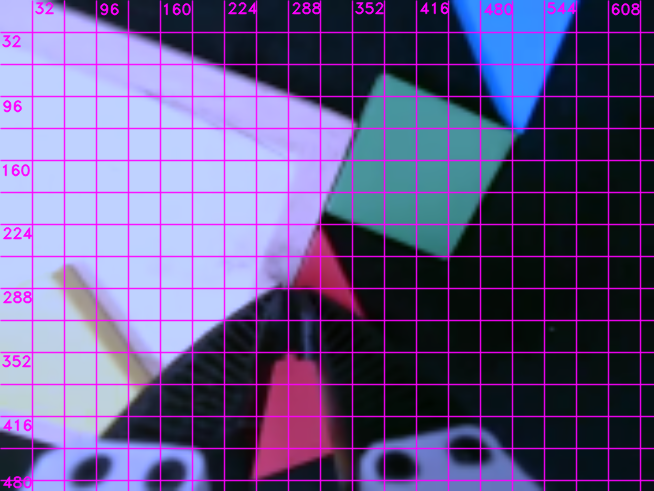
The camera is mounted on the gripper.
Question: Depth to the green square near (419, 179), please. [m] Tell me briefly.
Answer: About 0.114 m from the camera.

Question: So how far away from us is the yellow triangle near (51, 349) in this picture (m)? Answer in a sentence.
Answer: I'd estimate 0.128 m.

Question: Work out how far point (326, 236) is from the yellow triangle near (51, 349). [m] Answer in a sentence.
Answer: The distance is about 0.082 m.

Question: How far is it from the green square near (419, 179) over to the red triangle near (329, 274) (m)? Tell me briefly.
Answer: Best guess: 0.035 m.

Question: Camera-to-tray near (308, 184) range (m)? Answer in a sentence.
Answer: The depth is 0.116 m.

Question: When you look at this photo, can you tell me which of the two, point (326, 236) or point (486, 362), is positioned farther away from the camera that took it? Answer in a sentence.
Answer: My answer is point (486, 362).

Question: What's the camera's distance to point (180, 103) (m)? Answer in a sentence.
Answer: It's 0.110 m away.

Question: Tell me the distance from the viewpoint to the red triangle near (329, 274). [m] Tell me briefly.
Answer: 0.127 m from the camera.

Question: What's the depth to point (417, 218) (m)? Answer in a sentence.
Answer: The camera is 0.117 m from point (417, 218).

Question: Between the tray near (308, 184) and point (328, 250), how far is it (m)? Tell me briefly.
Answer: About 0.019 m, straight-line.

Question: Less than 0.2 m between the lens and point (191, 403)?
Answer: Yes.

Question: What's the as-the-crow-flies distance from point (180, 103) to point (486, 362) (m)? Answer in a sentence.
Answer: I'd say 0.115 m.

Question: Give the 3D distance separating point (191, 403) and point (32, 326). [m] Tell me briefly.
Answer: Roughly 0.065 m in a straight line.

